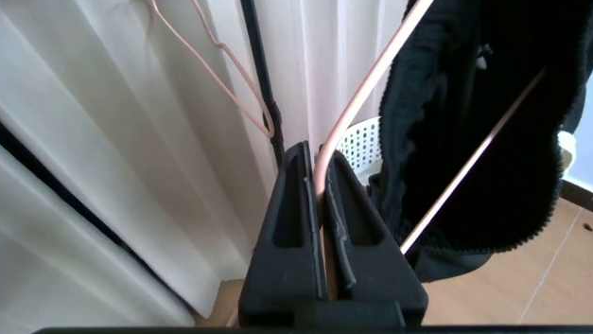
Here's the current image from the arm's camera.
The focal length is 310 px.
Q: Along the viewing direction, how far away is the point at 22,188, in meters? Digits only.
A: 0.50
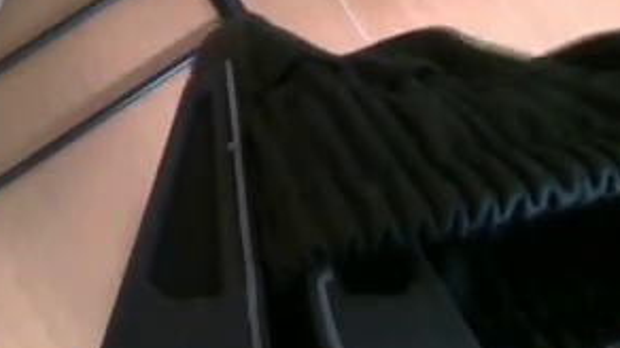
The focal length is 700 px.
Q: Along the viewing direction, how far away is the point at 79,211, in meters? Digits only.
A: 1.09
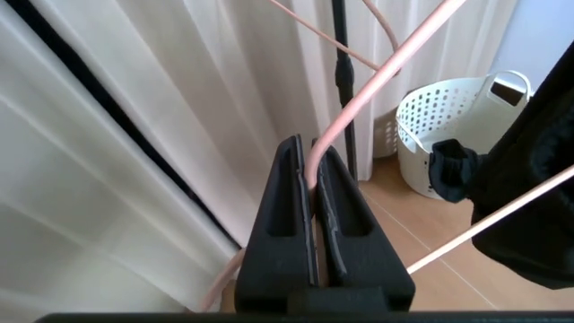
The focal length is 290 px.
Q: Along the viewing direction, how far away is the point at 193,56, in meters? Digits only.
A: 0.53
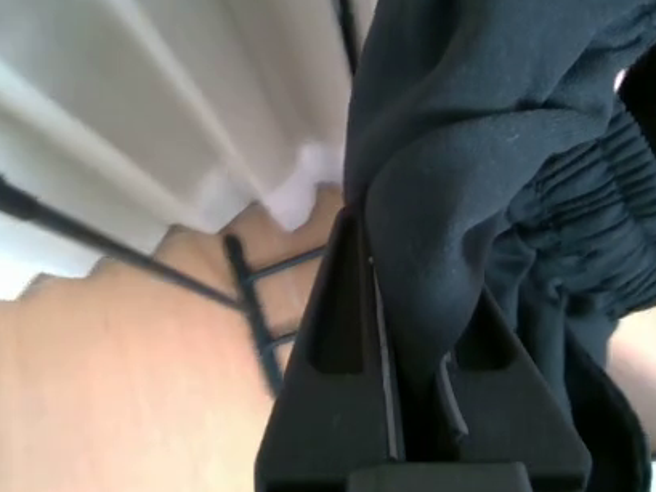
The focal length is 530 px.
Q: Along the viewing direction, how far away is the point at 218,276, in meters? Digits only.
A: 1.27
